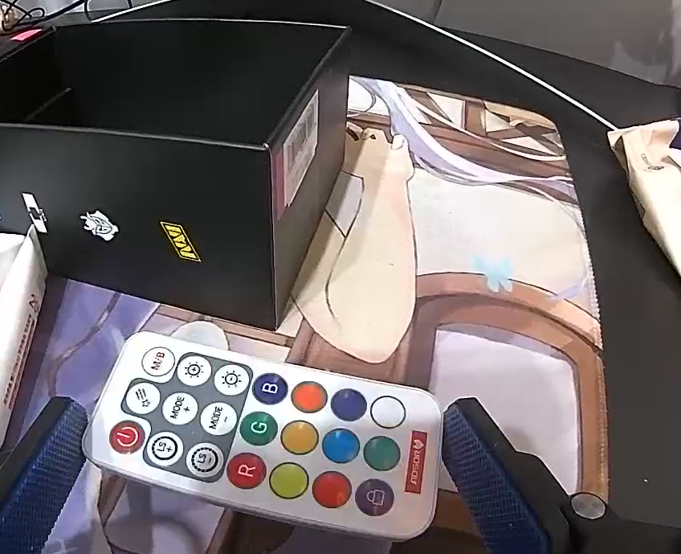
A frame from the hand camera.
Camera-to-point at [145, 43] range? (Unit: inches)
~8.8 inches
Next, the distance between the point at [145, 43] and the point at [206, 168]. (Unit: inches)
~5.7 inches
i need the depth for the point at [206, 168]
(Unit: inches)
~5.1 inches
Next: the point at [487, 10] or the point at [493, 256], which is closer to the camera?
the point at [493, 256]
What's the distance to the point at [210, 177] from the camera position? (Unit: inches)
~5.2 inches
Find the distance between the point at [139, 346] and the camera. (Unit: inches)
~4.6 inches
